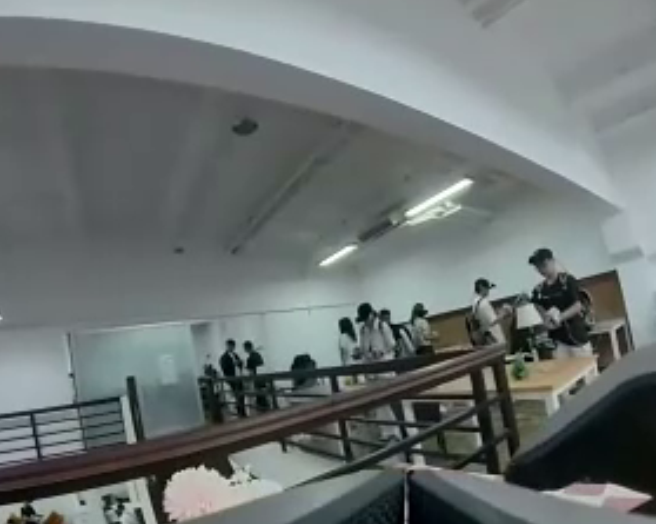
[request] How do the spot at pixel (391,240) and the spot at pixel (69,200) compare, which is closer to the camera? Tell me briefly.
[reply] It's the spot at pixel (69,200).
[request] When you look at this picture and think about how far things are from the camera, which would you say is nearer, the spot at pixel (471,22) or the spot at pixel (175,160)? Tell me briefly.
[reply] The spot at pixel (471,22) sits closer.
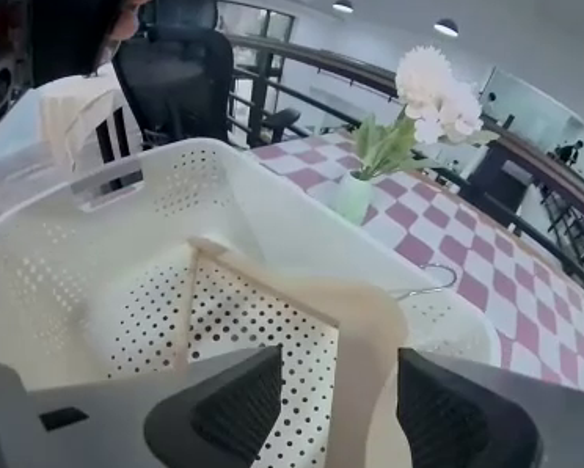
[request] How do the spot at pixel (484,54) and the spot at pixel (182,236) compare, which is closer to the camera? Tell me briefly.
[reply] It's the spot at pixel (182,236).
